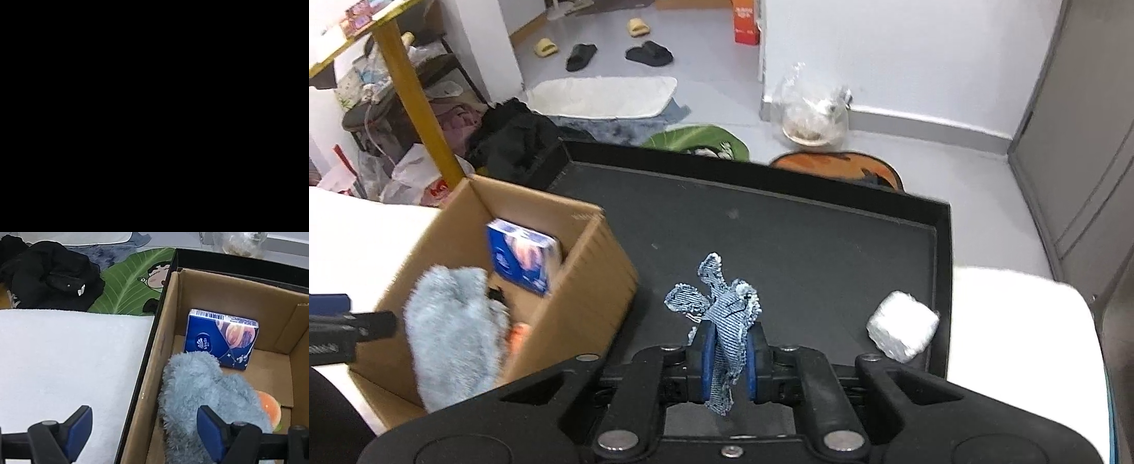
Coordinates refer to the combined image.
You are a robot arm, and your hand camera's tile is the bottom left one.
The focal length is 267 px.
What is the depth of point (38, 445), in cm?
7.9
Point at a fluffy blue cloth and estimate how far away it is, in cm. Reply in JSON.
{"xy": [206, 395], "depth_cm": 18.4}
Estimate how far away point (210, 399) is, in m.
0.182
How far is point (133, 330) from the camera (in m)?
0.328
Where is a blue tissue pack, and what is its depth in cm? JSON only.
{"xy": [221, 343], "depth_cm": 25.7}
